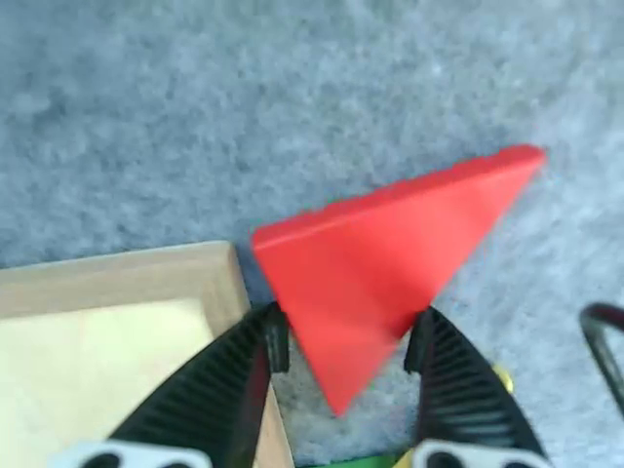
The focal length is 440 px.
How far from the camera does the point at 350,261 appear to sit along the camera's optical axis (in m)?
0.106

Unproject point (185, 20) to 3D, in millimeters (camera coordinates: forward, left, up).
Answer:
(87, 27, 42)

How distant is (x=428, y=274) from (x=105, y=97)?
0.273ft

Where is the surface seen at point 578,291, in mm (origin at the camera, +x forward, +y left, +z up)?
(122, -71, -16)

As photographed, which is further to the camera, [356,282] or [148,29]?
[356,282]

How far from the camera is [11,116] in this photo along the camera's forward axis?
95 millimetres

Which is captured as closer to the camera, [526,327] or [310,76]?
[310,76]

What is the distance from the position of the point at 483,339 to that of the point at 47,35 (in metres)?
0.131

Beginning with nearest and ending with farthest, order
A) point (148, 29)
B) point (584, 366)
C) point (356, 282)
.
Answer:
point (148, 29)
point (356, 282)
point (584, 366)

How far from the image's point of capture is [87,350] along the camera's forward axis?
118mm

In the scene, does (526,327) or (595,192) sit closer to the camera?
(595,192)

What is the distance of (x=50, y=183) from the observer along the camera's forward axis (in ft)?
0.340

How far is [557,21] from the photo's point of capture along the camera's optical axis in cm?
8.8

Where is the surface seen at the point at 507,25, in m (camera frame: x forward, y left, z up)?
(0.088, -0.037, 0.042)

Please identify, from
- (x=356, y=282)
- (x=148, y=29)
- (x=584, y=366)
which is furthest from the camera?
(x=584, y=366)

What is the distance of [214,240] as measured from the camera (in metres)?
0.112

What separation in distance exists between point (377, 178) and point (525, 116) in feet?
0.114

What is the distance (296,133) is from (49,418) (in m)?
0.115

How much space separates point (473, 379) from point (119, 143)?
0.303ft

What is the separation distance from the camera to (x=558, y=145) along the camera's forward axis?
0.101 meters

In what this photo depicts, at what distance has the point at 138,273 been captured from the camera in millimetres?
108

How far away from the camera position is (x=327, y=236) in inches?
4.04
